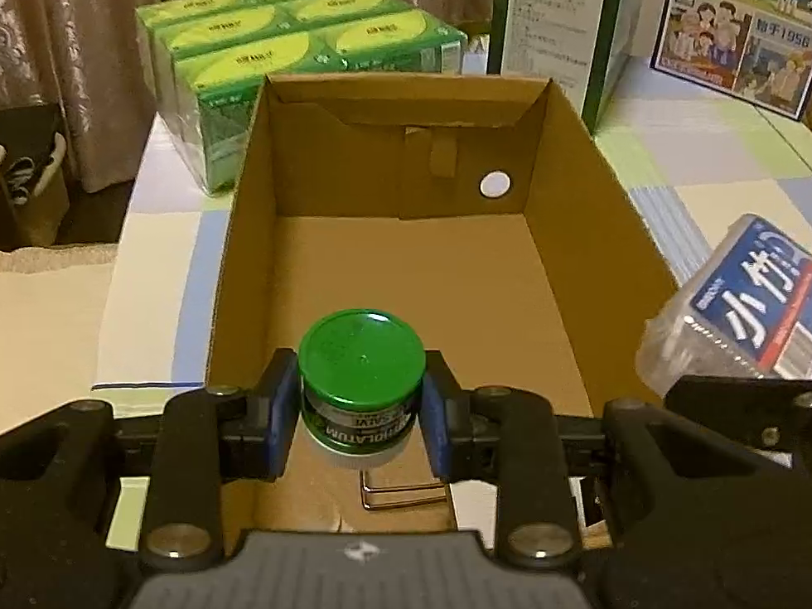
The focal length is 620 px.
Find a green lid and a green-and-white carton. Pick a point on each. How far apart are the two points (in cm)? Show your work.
Green lid: at (363, 368), depth: about 13.5 cm
Green-and-white carton: at (568, 2), depth: about 53.5 cm
Gap across the image: about 30.3 cm
Depth gap = 53.5 - 13.5 = 40.0 cm
Straight-line distance = sqrt(gap across the image^2 + depth gap^2) = sqrt(30.3^2 + 40.0^2) = 50.2 cm
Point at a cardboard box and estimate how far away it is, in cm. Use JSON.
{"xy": [593, 217], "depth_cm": 36.3}
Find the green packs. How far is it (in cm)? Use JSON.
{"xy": [290, 42], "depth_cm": 53.6}
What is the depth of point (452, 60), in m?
0.567
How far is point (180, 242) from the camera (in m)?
0.475
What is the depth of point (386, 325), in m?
0.145
